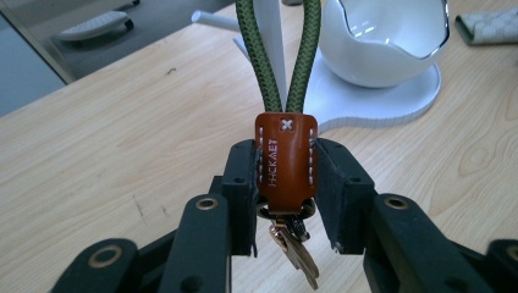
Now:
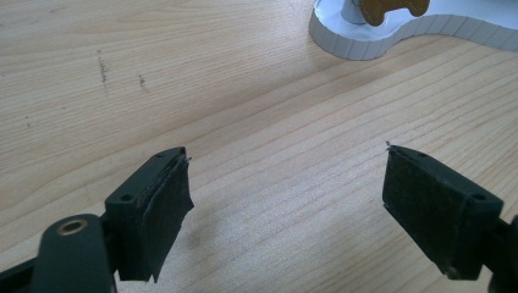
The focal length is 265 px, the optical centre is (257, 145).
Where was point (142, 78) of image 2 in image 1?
[164, 208]
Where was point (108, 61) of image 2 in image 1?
[140, 201]
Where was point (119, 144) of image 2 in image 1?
hidden
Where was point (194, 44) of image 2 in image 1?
[189, 176]
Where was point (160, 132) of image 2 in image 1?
hidden
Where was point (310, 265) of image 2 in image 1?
out of view
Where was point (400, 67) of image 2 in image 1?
hidden
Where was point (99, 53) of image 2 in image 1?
[134, 197]
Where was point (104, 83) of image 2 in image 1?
[142, 217]
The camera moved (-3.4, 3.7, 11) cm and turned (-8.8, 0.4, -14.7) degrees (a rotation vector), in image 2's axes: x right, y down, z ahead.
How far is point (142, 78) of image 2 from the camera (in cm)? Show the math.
In image 1: (164, 208)
Lens distortion: small
Without the rotation = (164, 208) rotated by (8.8, -0.4, 14.7) degrees = (156, 141)
Disparity in y = 141 - 78 = 63 px
Pixels from centre = 141 - 145 = -4 px
Depth = (focal length × move down - pixels from centre × move ahead) / disparity = (265 × 3.7 - (-4) × 11) / 63 = (980.5 - (-44)) / 63 = 1024.5 / 63 = 16.3 cm
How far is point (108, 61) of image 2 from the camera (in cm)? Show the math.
In image 1: (140, 201)
Lens distortion: small
Without the rotation = (140, 201) rotated by (8.8, -0.4, 14.7) degrees = (134, 129)
Disparity in y = 129 - 61 = 68 px
Pixels from centre = 129 - 145 = -16 px
Depth = (focal length × move down - pixels from centre × move ahead) / disparity = (265 × 3.7 - (-16) × 11) / 68 = (980.5 - (-176)) / 68 = 1156.5 / 68 = 17.0 cm
